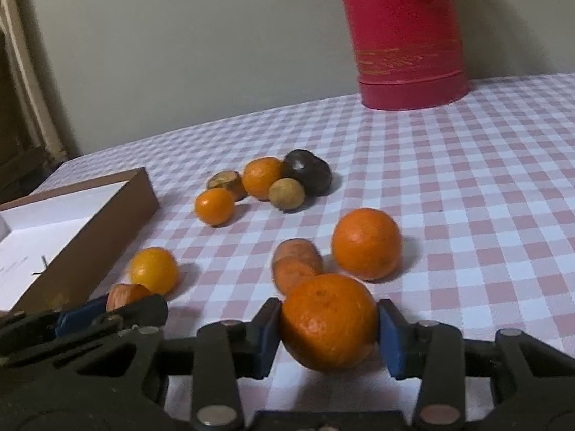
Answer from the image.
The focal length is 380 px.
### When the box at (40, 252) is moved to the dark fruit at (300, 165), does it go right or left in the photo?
right

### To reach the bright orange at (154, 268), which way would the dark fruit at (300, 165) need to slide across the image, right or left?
left

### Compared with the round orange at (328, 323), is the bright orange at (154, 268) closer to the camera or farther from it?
farther

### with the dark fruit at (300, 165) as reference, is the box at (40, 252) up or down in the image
down

